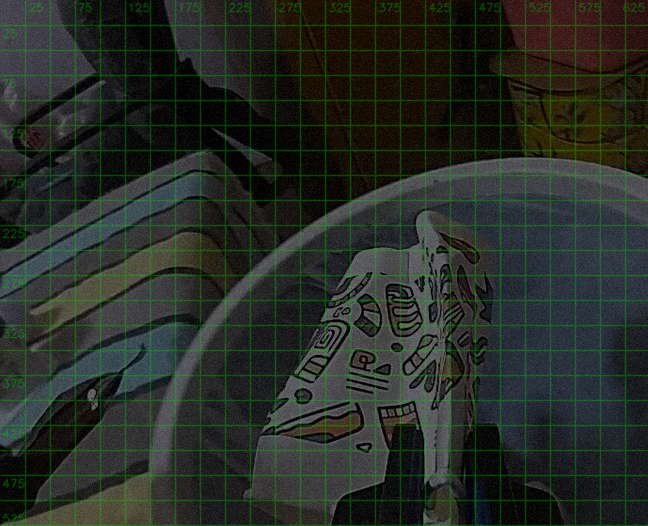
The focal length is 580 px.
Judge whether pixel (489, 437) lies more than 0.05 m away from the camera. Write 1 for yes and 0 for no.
1
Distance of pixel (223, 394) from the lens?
0.261 m.
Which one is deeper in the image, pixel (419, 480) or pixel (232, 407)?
Pixel (232, 407).
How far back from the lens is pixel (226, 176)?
0.519 m.
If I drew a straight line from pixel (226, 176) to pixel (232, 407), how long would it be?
0.297 m.
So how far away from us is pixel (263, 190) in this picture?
0.750 m.
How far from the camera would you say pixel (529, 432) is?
0.303 m.
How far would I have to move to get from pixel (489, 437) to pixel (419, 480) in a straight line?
0.018 m.
